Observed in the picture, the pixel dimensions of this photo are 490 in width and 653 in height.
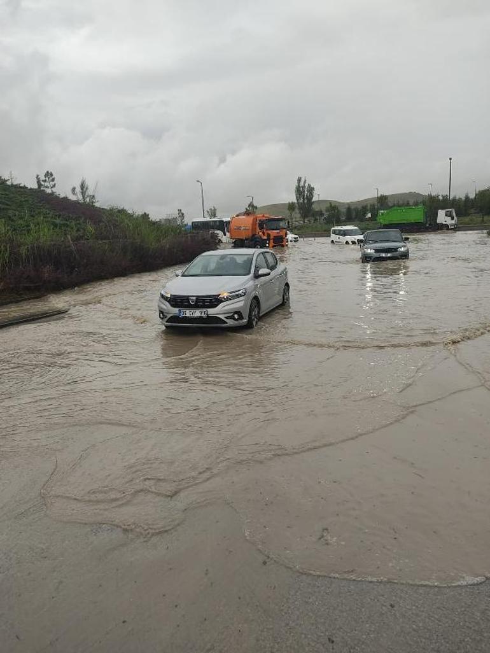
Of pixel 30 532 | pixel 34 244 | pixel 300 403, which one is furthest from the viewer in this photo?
pixel 34 244

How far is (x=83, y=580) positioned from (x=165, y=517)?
0.73 m

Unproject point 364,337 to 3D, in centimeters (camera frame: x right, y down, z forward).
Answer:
(206, 18, 911)

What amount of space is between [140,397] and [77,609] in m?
3.57

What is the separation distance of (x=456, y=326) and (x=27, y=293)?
13313 millimetres

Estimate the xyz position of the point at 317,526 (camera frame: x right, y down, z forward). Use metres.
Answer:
(0.46, 1.26, 3.34)

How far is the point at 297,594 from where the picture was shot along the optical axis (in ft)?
8.83

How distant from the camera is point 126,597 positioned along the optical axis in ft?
8.90

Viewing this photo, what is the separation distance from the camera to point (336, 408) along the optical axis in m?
5.55

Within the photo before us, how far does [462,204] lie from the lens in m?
74.6

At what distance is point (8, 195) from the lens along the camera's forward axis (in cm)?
3114

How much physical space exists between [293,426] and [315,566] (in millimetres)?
2195

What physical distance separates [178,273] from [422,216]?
4972cm

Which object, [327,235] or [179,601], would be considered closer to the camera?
[179,601]

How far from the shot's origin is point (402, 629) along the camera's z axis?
7.97 ft

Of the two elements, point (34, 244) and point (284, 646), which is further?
point (34, 244)

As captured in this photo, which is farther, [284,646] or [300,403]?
[300,403]

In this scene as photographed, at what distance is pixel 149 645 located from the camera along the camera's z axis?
239 cm

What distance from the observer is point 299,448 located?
4547 millimetres

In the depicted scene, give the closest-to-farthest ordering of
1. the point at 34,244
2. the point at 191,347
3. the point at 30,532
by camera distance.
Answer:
the point at 30,532
the point at 191,347
the point at 34,244

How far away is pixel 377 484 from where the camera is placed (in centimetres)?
386

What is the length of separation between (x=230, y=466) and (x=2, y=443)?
7.28 ft

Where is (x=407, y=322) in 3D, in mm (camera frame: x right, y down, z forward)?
(3189, -81, 10328)
